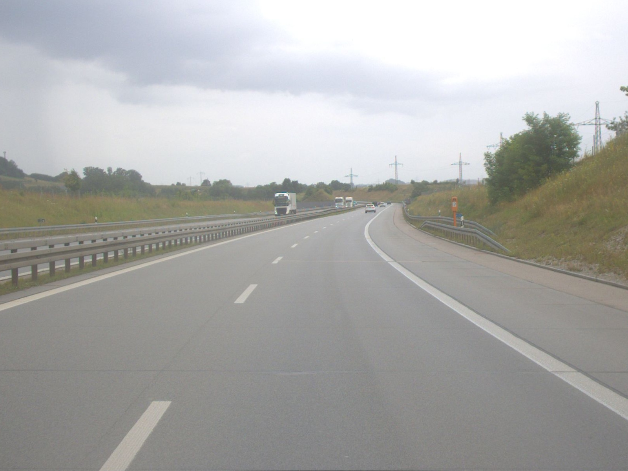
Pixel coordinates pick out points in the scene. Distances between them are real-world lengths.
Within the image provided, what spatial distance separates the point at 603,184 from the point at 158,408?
52557 mm

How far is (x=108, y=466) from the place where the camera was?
7.99m

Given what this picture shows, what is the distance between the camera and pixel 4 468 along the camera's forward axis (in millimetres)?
7942

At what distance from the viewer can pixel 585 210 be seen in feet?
185

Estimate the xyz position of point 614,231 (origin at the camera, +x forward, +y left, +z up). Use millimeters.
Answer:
(42433, -9490, 125)

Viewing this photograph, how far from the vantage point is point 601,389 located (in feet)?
38.4

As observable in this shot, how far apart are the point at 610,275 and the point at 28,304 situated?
47.6ft

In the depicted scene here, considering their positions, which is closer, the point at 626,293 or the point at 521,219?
the point at 626,293

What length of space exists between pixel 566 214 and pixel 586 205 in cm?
411

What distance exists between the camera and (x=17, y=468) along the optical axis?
798cm

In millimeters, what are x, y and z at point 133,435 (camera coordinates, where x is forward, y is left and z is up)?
(9123, 1222, -1341)

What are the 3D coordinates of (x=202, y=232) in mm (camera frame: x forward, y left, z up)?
(60518, 5026, 126)

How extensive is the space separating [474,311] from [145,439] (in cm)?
1222

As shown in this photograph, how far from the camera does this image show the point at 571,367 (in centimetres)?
1341

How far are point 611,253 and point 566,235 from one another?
13.0m

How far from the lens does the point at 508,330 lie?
1744 cm

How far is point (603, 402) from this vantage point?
1092 cm

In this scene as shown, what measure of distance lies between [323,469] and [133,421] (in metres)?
2.21

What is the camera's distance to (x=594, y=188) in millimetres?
61573
